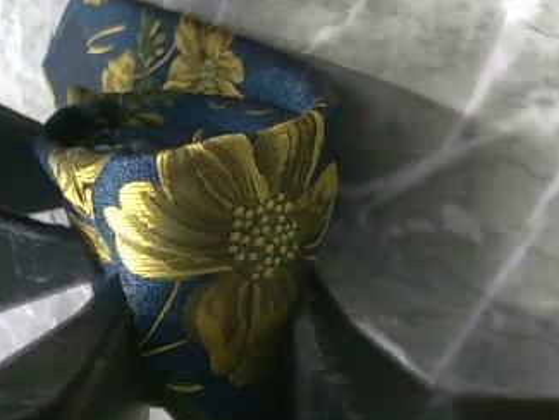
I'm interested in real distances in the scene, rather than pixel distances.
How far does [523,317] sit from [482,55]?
4.5 centimetres

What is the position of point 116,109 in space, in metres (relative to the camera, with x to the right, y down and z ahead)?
(-0.035, -0.022, 0.143)

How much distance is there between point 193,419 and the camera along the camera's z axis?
120 mm

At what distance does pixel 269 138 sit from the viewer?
4.37 inches

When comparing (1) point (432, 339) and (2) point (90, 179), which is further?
(1) point (432, 339)

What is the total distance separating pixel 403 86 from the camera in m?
0.131

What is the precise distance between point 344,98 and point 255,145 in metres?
0.040

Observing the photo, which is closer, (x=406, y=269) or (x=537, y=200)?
(x=537, y=200)

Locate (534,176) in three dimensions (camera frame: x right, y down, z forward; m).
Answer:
(0.042, -0.006, 0.113)

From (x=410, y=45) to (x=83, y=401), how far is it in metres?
0.087

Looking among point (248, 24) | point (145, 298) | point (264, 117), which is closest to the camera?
point (145, 298)

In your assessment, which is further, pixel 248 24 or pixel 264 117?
pixel 248 24

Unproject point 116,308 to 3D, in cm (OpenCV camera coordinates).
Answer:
(-2.7, 1.6, 11.0)

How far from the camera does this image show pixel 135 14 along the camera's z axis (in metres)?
0.195

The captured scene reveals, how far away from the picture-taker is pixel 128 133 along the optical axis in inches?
5.25

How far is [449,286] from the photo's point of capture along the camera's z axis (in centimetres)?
13.1

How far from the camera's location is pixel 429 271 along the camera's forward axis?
0.134 metres

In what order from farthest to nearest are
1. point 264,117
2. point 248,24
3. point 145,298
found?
1. point 248,24
2. point 264,117
3. point 145,298

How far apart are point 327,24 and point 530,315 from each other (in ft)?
0.232

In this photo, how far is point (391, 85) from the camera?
0.133 metres

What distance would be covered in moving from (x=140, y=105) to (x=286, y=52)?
36 millimetres

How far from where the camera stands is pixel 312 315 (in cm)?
10.9
